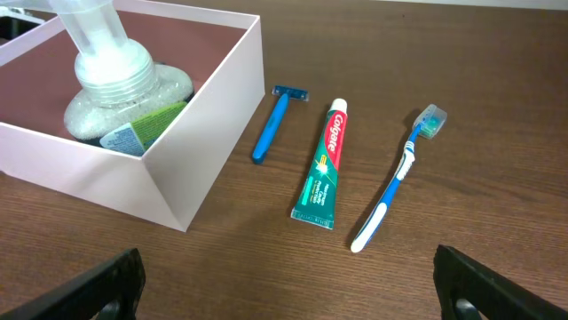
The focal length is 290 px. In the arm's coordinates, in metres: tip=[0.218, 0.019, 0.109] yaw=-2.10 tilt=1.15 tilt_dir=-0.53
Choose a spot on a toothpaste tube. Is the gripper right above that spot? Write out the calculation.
Toothpaste tube: pixel (314, 208)
Where the gripper would land: below the picture
Offset right in the picture ≈ 0.026 m
Offset up in the picture ≈ 0.088 m
Picture right, in the arm's axes = (cos(yaw), sin(yaw)) = (cos(-2.10), sin(-2.10)) = (-0.505, -0.863)
Picture up, in the arm's axes = (-sin(yaw), cos(yaw)) = (0.863, -0.505)
Move = offset right * picture right + offset up * picture up = 0.026 * (-0.505, -0.863) + 0.088 * (0.863, -0.505) = (0.063, -0.067) m
Goal = tip + move = (0.218, 0.019) + (0.063, -0.067) = (0.281, -0.048) m
Distance to move = sqrt(0.063^2 + (-0.067)^2) = 0.092 m
Lined up (within 0.02 m)? 0.092 >= 0.02, so no
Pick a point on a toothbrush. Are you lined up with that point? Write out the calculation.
Toothbrush: pixel (430, 120)
Where the gripper would land: below the picture
Offset right in the picture ≈ 0.153 m
Offset up in the picture ≈ 0.189 m
Picture right, in the arm's axes = (cos(yaw), sin(yaw)) = (cos(-2.10), sin(-2.10)) = (-0.505, -0.863)
Picture up, in the arm's axes = (-sin(yaw), cos(yaw)) = (0.863, -0.505)
Move = offset right * picture right + offset up * picture up = 0.153 * (-0.505, -0.863) + 0.189 * (0.863, -0.505) = (0.086, -0.227) m
Goal = tip + move = (0.218, 0.019) + (0.086, -0.227) = (0.304, -0.208) m
Distance to move = sqrt(0.086^2 + (-0.227)^2) = 0.243 m
Lined up (within 0.02 m)? 0.243 >= 0.02, so no
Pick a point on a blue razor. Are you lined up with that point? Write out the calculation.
Blue razor: pixel (288, 92)
Where the gripper would land: below the picture
Offset right in the picture ≈ 0.008 m
Offset up in the picture ≈ 0.244 m
Picture right, in the arm's axes = (cos(yaw), sin(yaw)) = (cos(-2.10), sin(-2.10)) = (-0.505, -0.863)
Picture up, in the arm's axes = (-sin(yaw), cos(yaw)) = (0.863, -0.505)
Move = offset right * picture right + offset up * picture up = 0.008 * (-0.505, -0.863) + 0.244 * (0.863, -0.505) = (0.207, -0.130) m
Goal = tip + move = (0.218, 0.019) + (0.207, -0.130) = (0.425, -0.111) m
Distance to move = sqrt(0.207^2 + (-0.130)^2) = 0.244 m
Lined up (within 0.02 m)? 0.244 >= 0.02, so no
